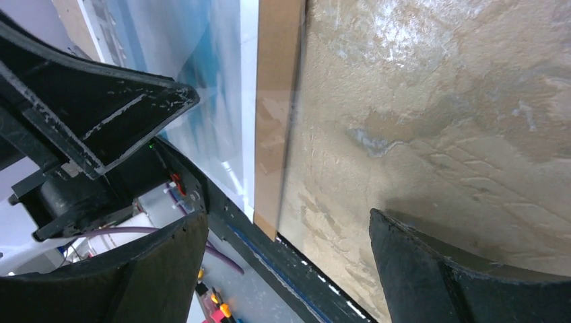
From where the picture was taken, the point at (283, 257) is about 0.286 m away.
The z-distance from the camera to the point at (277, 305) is 0.373 m.
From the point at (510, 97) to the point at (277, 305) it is 0.357 m.
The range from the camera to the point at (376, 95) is 0.123 m.
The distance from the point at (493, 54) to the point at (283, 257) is 0.244 m.
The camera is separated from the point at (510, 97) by 0.089 m.
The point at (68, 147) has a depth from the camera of 0.160 m.
